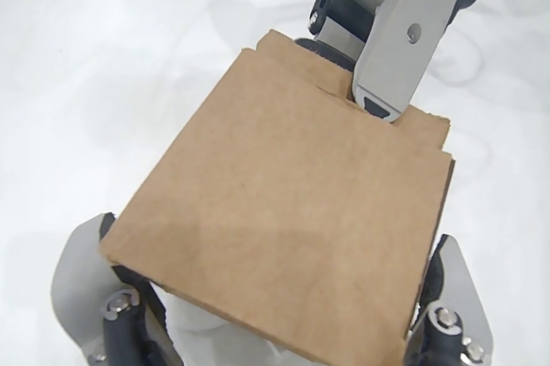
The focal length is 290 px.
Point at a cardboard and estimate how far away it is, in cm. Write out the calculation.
Position in the image: (289, 213)
Edge pixels: (176, 138), (425, 266)
Size in pixels = √((425 − 176)² + (266 − 138)²) = 280 px
Real size ≈ 8.8 cm
Distance = focal length × real size / size in pixels = 290 × 8.8 / 280 = 9.1 cm
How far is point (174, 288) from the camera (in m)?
0.074
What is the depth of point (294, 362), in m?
0.141
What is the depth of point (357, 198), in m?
0.093
